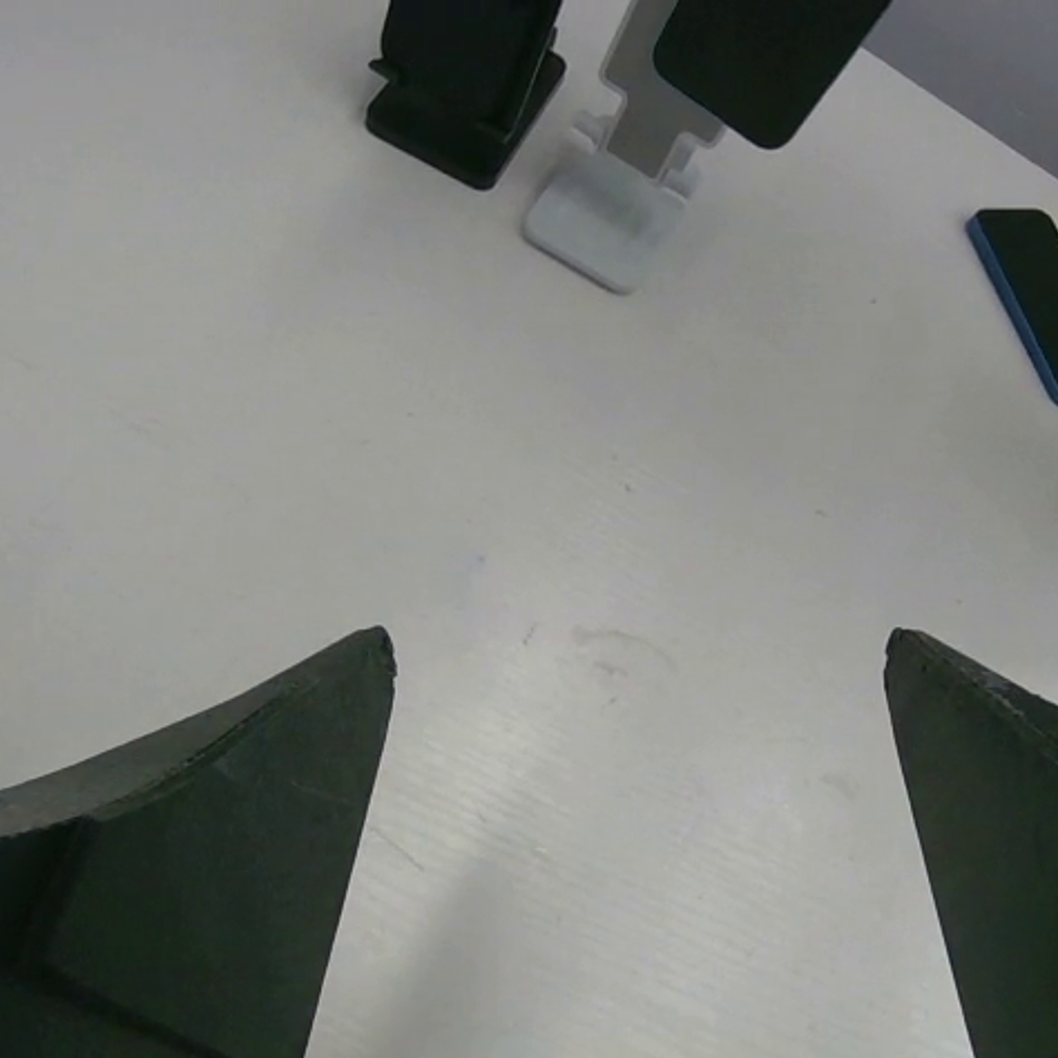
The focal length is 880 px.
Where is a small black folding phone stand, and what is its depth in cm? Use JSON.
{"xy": [472, 68], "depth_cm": 40.6}
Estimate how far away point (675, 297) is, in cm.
45.9
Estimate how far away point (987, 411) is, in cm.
51.2
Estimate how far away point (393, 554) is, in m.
0.353
